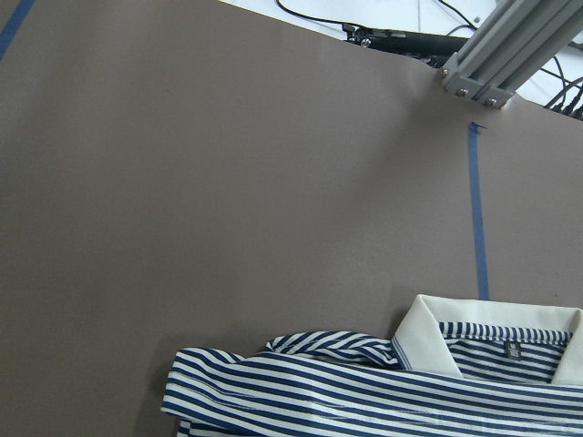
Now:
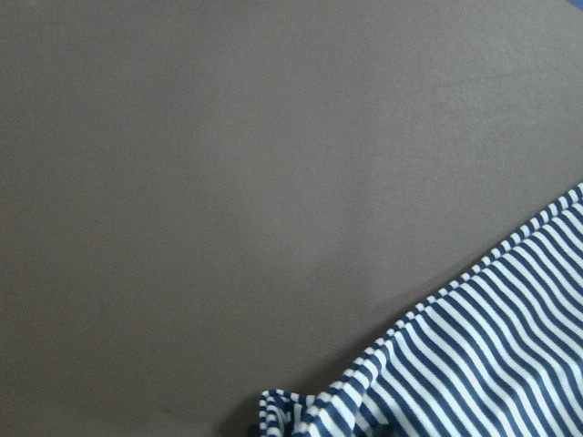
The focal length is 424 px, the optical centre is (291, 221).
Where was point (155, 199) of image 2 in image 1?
out of view
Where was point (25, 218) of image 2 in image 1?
out of view
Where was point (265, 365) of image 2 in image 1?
out of view
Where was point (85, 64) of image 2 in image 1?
out of view
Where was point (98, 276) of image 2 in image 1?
out of view
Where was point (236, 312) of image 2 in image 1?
out of view
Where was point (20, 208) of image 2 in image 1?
out of view
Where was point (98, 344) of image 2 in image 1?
out of view
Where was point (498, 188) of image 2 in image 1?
out of view
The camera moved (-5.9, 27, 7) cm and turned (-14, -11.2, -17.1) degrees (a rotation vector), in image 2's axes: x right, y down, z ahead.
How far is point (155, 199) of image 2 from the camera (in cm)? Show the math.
Match in image 1: out of view, so can't triangulate
Estimated depth ≈ 16.4 cm
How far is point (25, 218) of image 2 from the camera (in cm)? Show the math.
Match in image 1: out of view, so can't triangulate
Estimated depth ≈ 15.6 cm
